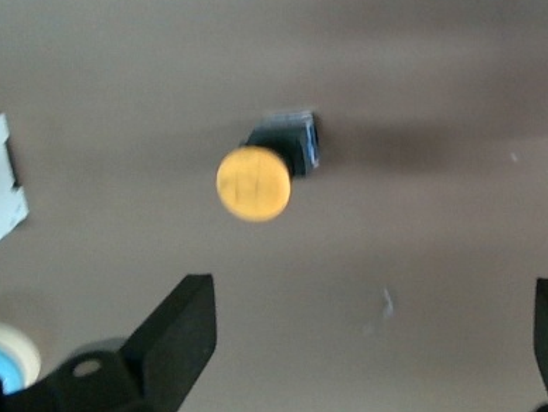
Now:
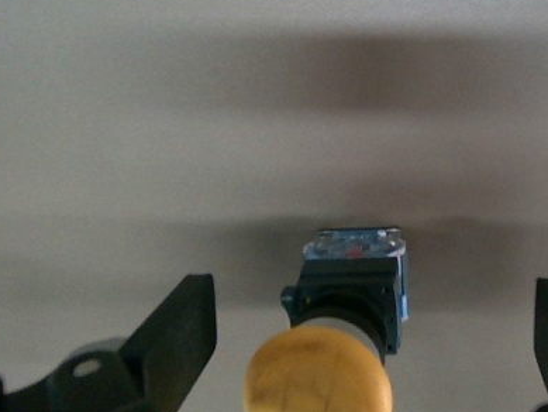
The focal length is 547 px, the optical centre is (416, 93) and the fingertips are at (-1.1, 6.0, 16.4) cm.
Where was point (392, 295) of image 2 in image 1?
[300, 144]
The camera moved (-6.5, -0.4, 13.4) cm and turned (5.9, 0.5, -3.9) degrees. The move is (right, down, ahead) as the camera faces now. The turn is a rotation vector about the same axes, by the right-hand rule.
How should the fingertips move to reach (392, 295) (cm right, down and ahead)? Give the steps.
Match in image 1: (300, 144)
Lens distortion: small
With the camera's turn undone = (300, 144) rotated by (-5.9, -0.5, 3.9) degrees = (288, 193)
Parallax in x = 288 - 392 = -104 px
Pixels from centre = 288 - 416 = -128 px
Depth = (focal length * move right - pixels from centre * move ahead) / parallax = (547 * (-6.5) - (-128) * 13.4) / (-104) = (-3555.5 - (-1715.2)) / (-104) = -1840.3 / (-104) = 17.7 cm
Right of the camera = (x - centre x) * depth / focal length = (392 - 416) * 17.7 / 547 = -0.8 cm
Down from the camera = (y - centre y) * depth / focal length = (295 - 93) * 17.7 / 547 = 6.5 cm
From the fingertips = (right, down, depth) - fingertips = (-0.8, 6.5, 17.7) - (-1.1, 6.0, 16.4) = (0.3, 0.5, 1.3) cm
Is that point where the fingertips would close? maybe
